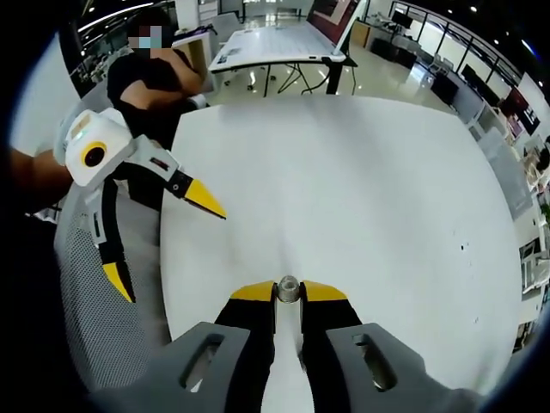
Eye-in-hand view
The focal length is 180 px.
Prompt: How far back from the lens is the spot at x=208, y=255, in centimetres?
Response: Roughly 24.3 cm.

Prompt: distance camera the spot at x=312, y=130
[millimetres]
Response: Roughly 363 mm.

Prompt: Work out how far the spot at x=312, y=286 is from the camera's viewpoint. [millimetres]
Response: Roughly 100 mm.

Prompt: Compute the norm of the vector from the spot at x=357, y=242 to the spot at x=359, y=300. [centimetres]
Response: Roughly 9.0 cm.

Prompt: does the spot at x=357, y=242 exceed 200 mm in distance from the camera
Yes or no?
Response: Yes.

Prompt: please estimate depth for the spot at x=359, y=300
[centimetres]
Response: Roughly 21.9 cm.

